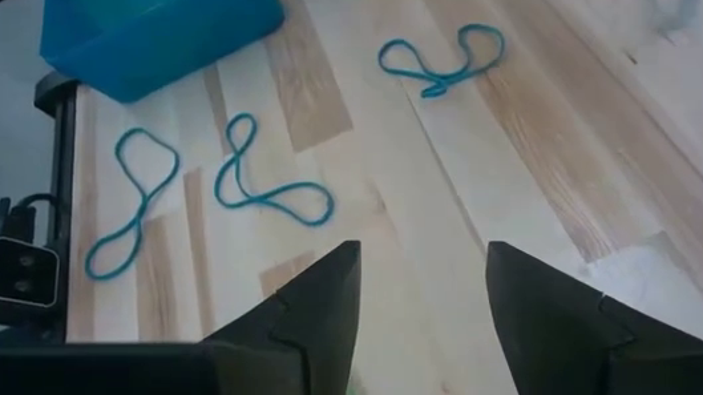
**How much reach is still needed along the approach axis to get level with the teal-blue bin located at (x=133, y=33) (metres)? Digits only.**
0.246

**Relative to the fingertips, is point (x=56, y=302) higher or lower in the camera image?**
lower

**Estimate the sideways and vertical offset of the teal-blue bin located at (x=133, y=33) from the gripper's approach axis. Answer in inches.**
7.9 left and 1.8 up

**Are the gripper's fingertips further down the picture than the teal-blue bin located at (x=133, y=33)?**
yes

